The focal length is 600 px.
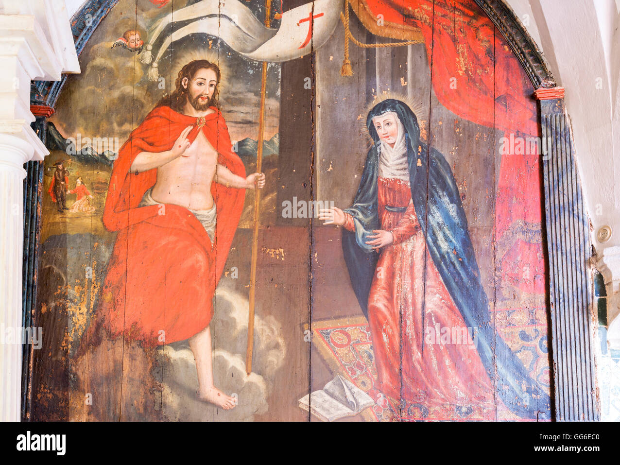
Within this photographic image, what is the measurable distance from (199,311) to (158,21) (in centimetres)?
206

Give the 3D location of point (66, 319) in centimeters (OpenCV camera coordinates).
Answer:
(-158, 56, 390)

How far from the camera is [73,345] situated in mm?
3874

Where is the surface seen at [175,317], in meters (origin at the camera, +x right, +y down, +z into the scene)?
(-0.88, 0.55, 3.94)

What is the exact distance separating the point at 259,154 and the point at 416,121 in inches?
43.6

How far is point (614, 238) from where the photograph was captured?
3.90 meters

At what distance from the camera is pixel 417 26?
14.0 feet

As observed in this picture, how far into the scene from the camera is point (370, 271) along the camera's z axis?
13.2 feet

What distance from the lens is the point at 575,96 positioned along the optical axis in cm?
410

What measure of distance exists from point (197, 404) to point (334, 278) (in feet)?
3.93

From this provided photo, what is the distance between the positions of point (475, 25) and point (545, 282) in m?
1.86

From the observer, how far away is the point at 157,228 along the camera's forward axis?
4036 millimetres

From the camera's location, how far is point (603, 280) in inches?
155

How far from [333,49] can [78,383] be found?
2.81 meters

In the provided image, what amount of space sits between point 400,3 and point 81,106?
2.35m

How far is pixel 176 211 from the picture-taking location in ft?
13.3

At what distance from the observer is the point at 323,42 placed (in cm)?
423
